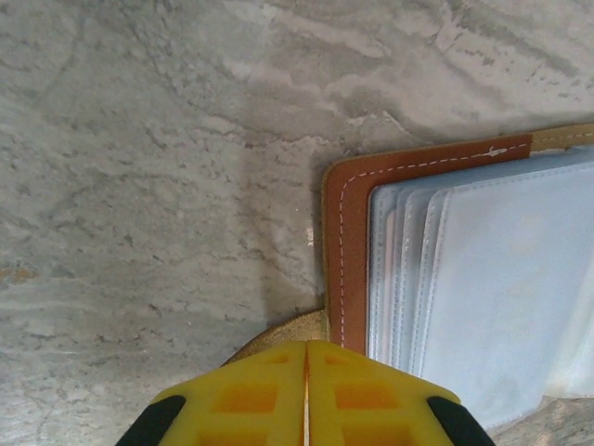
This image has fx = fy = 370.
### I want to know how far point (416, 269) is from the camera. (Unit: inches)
4 in.

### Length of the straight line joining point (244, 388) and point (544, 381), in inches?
4 in.

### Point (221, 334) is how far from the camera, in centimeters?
9 cm.

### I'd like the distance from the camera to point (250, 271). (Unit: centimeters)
9 cm.

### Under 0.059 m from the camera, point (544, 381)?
Nope.

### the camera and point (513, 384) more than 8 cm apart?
Yep.

